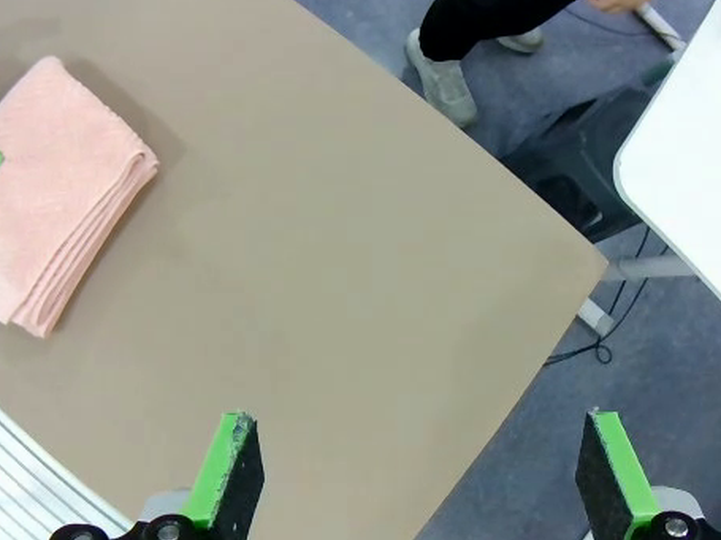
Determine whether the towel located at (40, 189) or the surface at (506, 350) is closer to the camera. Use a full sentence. Of the surface at (506, 350) and the towel located at (40, 189), the one nearer the lens is the towel located at (40, 189).
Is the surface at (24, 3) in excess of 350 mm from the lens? yes
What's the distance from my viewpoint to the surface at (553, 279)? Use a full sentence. The z-distance from the camera to the surface at (553, 279) is 667 mm.
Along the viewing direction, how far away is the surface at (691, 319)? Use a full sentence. In camera coordinates, the surface at (691, 319) has a depth of 1686 mm.
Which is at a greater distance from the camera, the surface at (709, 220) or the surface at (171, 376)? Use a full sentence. Depth comparison of the surface at (709, 220) and the surface at (171, 376): the farther is the surface at (709, 220).
